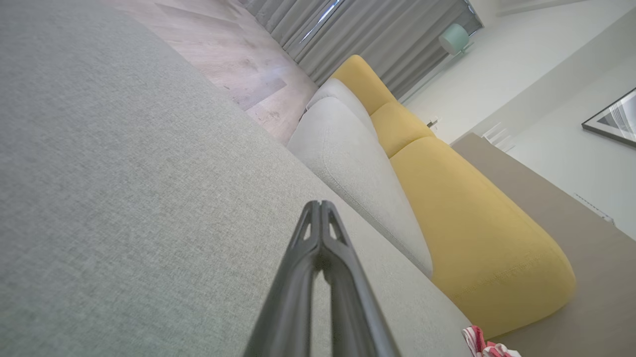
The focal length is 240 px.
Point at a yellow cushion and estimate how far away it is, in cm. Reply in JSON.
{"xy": [502, 269], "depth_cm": 70.1}
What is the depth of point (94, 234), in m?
0.129
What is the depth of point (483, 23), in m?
2.857
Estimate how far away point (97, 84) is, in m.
0.191
